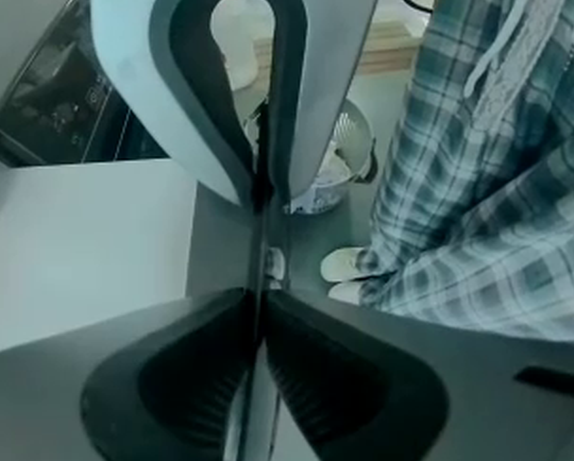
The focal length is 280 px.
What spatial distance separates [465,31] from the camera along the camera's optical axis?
21.2cm

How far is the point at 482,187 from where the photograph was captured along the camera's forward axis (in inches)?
12.71

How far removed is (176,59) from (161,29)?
1.4 centimetres

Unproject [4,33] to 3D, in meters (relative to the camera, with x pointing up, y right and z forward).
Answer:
(0.199, -0.316, 0.172)

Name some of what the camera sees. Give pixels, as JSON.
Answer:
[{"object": "drawer", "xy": [74, 265]}]

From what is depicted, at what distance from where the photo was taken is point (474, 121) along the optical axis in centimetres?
25.7

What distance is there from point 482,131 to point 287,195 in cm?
24.7

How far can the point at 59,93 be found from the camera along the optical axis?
18.4 cm

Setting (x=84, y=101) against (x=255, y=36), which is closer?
(x=84, y=101)

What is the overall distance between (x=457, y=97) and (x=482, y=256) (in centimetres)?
17.3

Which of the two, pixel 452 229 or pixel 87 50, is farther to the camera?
pixel 452 229

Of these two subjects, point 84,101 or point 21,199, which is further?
point 84,101

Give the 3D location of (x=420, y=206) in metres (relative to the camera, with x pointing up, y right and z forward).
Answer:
(0.029, 0.205, 0.428)

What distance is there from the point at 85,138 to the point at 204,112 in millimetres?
202

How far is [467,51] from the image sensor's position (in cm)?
22.7

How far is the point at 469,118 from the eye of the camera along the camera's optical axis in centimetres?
26.5

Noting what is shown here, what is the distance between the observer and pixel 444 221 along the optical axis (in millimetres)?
417

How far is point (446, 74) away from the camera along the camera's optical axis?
260 mm
